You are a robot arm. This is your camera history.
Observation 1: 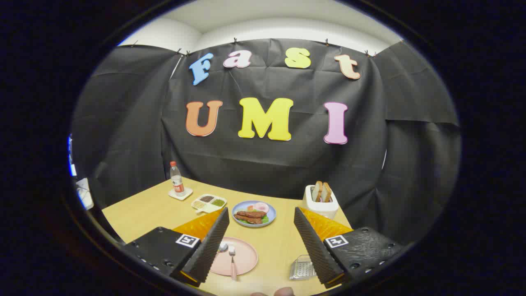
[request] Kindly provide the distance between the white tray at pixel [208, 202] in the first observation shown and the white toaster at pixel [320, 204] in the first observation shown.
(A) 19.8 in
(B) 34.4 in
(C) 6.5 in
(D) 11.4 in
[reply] A
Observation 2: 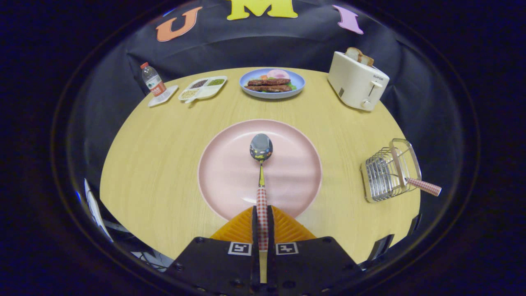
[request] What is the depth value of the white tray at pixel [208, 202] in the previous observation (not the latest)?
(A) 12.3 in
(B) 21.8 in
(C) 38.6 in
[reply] B
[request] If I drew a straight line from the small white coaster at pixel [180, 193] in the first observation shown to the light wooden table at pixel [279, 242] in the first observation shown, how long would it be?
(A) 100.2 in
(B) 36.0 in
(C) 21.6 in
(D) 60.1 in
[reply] C
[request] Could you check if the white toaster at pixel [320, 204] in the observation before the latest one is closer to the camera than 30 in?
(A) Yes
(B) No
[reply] A
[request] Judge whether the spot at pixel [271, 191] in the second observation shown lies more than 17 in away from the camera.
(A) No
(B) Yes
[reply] A
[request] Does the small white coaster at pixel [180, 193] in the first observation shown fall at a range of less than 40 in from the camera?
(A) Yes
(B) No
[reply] A
